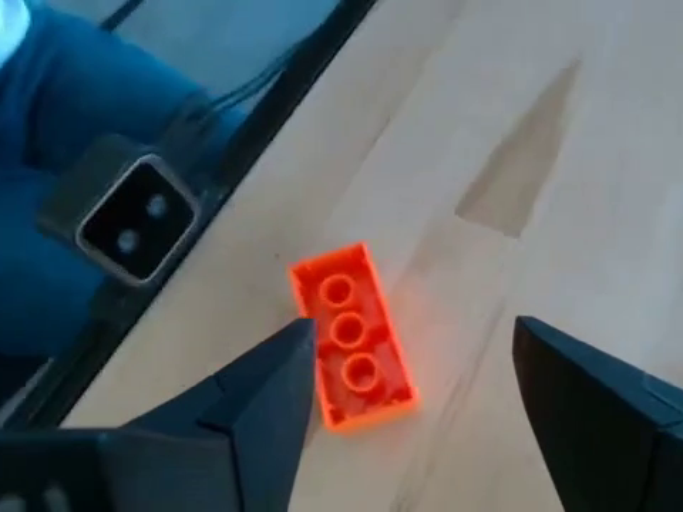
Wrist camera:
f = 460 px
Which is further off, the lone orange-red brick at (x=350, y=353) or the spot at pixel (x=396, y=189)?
The spot at pixel (x=396, y=189).

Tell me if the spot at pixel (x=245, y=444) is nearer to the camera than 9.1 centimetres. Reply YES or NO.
YES.

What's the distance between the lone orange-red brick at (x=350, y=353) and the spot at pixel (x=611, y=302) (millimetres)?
Around 104 millimetres.

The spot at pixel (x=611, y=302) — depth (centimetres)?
Around 17 centimetres.

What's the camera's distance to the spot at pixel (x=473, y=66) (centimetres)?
Around 24 centimetres.

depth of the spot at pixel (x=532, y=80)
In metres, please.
Around 0.23 metres.

